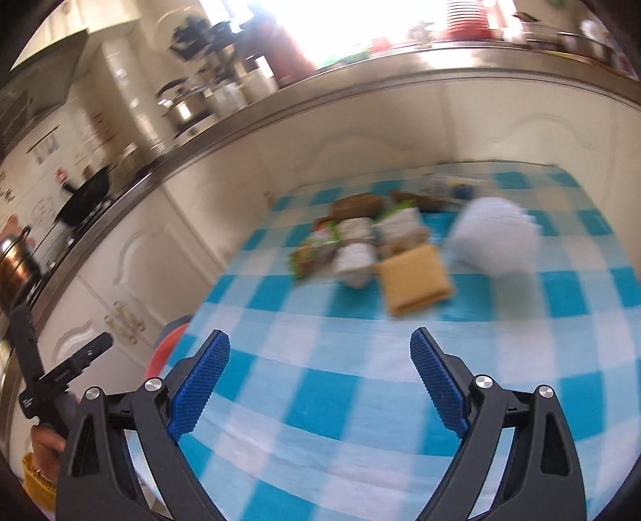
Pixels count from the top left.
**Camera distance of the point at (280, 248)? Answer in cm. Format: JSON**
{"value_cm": 37.1}

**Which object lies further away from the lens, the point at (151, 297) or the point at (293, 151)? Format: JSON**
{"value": "point at (151, 297)"}

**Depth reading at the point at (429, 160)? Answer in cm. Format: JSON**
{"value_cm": 39.9}

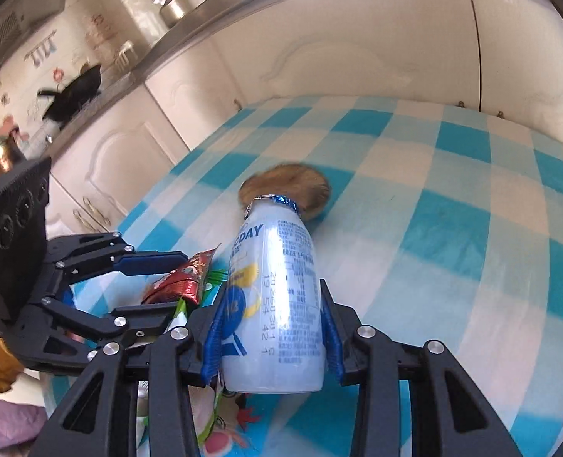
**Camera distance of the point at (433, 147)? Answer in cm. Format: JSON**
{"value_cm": 16.9}

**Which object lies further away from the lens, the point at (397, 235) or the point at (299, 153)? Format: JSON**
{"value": "point at (299, 153)"}

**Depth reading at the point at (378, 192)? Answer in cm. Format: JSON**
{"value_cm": 16.0}

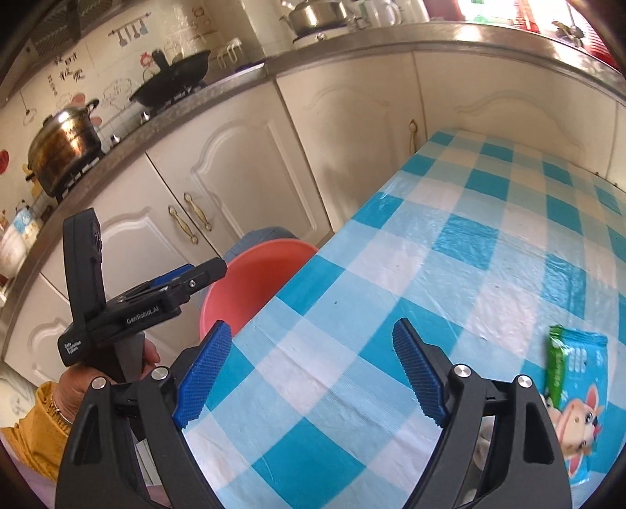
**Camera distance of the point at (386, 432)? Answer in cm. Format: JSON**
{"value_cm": 11.6}

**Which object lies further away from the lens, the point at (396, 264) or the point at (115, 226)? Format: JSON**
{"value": "point at (115, 226)"}

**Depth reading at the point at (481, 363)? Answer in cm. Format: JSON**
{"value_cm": 12.2}

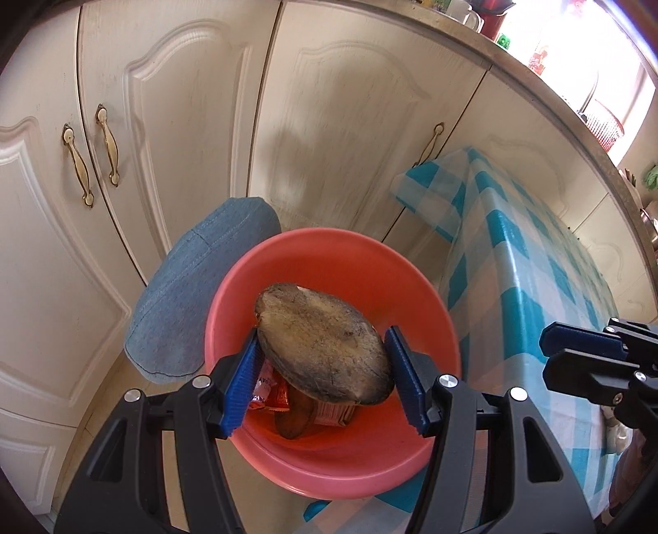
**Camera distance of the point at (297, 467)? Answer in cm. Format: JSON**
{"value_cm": 11.5}

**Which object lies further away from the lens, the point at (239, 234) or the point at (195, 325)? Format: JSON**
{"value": "point at (239, 234)"}

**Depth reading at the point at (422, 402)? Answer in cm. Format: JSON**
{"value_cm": 6.9}

